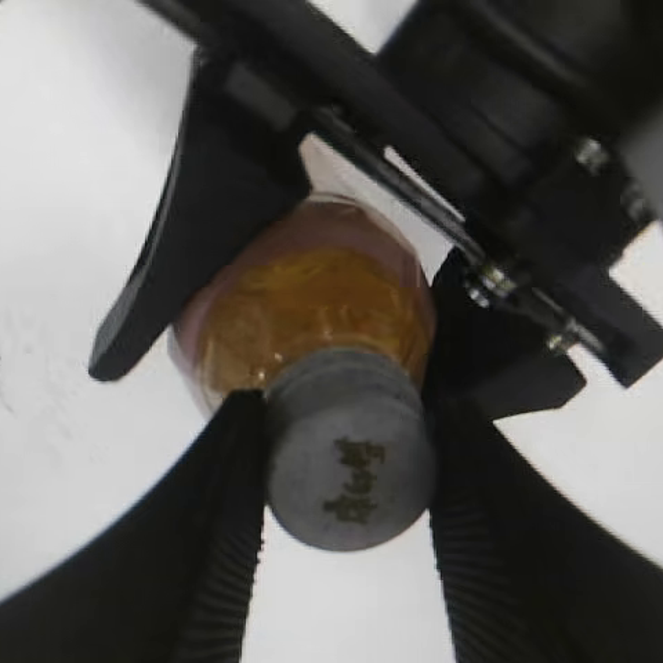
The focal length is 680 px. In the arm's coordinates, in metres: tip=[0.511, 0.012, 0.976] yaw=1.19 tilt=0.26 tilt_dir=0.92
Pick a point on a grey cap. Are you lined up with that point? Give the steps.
Grey cap: at (351, 468)
Where the gripper would land: (351, 448)
Gap right in the image ≈ -0.004 m
Gap up in the image ≈ 0.010 m, after correcting for the viewing angle (in raw pixels, the point is below the landing spot)
Image right, in the arm's axes = (cos(yaw), sin(yaw)) = (cos(1.19), sin(1.19)) = (0.372, 0.928)
Image up, in the arm's axes = (-sin(yaw), cos(yaw)) = (-0.928, 0.372)
Move = gap right * image right + gap up * image up = -0.004 * (0.372, 0.928) + 0.010 * (-0.928, 0.372) = (-0.011, 0.000) m
Target = tip + move = (0.511, 0.012) + (-0.011, 0.000) = (0.500, 0.012) m
Length of the move = sqrt((-0.011)^2 + 0.000^2) = 0.011 m
Lined up (within 0.02 m)? 0.011 < 0.02, so yes
